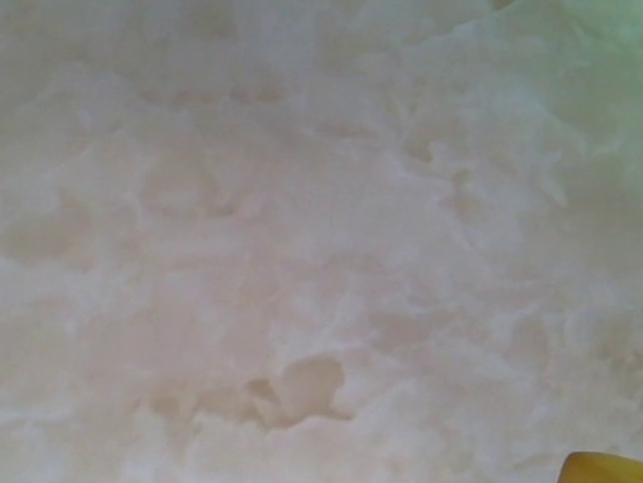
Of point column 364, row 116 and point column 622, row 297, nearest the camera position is point column 364, row 116.
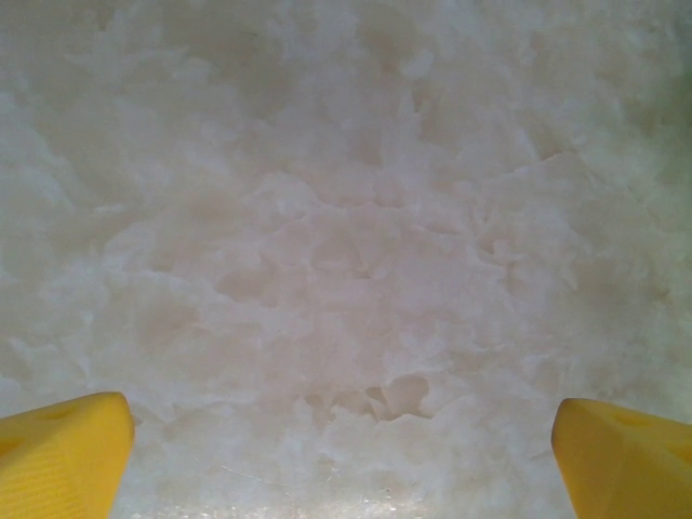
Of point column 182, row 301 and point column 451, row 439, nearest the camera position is point column 182, row 301.
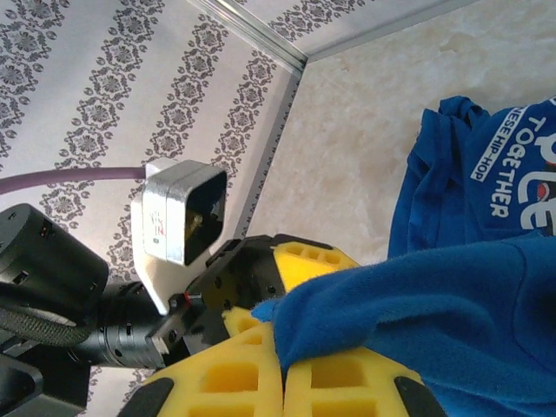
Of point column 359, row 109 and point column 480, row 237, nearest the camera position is point column 480, row 237.
